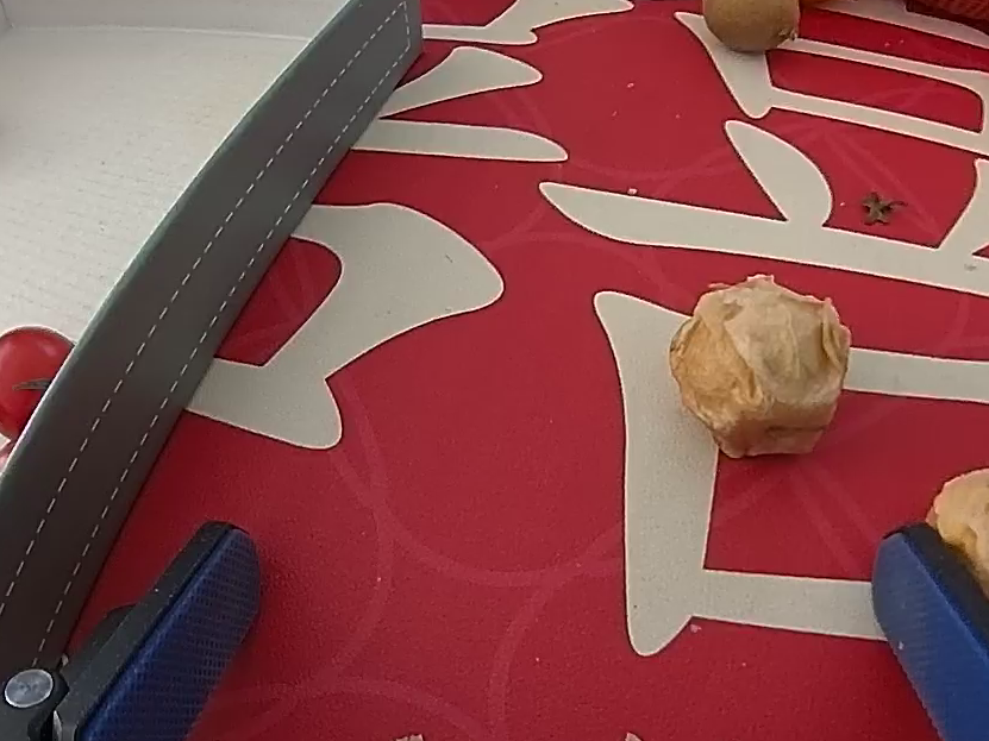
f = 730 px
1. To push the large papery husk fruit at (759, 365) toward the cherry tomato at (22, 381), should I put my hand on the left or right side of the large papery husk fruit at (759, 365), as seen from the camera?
right
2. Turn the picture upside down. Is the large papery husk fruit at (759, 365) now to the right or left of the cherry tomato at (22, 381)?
left
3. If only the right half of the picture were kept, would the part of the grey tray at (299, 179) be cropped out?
yes
